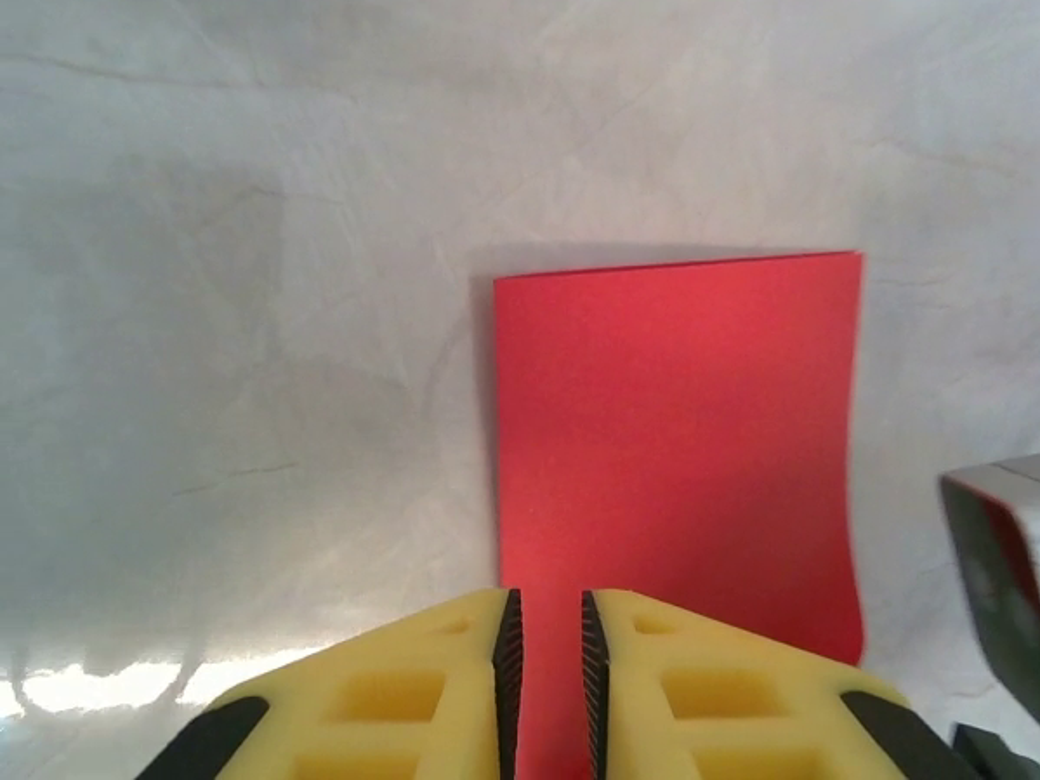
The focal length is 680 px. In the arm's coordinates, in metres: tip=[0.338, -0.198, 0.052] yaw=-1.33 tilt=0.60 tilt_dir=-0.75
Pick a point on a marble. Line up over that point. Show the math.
Marble: pixel (280, 155)
Spot straight below the gripper: (456, 540)
Gap right in the picture ≈ -0.026 m
Gap up in the picture ≈ 0.065 m
Picture right, in the arm's axes = (cos(yaw), sin(yaw)) = (cos(-1.33), sin(-1.33)) = (0.238, -0.971)
Picture up, in the arm's axes = (-sin(yaw), cos(yaw)) = (0.971, 0.238)
Move = gap right × picture right + gap up × picture up = -0.026 × (0.238, -0.971) + 0.065 × (0.971, 0.238) = (0.057, 0.041) m
Goal = tip + move = (0.338, -0.198) + (0.057, 0.041) = (0.395, -0.157) m
Length of the move = √(0.057² + 0.041²) = 0.070 m
Lined up to begin with (within 0.02 m)? 0.070 ≥ 0.02, so no
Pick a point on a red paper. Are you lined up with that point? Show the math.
Red paper: pixel (672, 396)
Spot straight below the gripper: (456, 540)
Gap right in the picture ≈ 0.047 m
Gap up in the picture ≈ 0.023 m
Picture right, in the arm's axes = (cos(yaw), sin(yaw)) = (cos(-1.33), sin(-1.33)) = (0.238, -0.971)
Picture up, in the arm's axes = (-sin(yaw), cos(yaw)) = (0.971, 0.238)
Move = gap right × picture right + gap up × picture up = 0.047 × (0.238, -0.971) + 0.023 × (0.971, 0.238) = (0.034, -0.040) m
Goal = tip + move = (0.338, -0.198) + (0.034, -0.040) = (0.372, -0.238) m
Length of the move = √(0.034² + (-0.040)²) = 0.052 m
Lined up (within 0.02 m)? 0.052 ≥ 0.02, so no
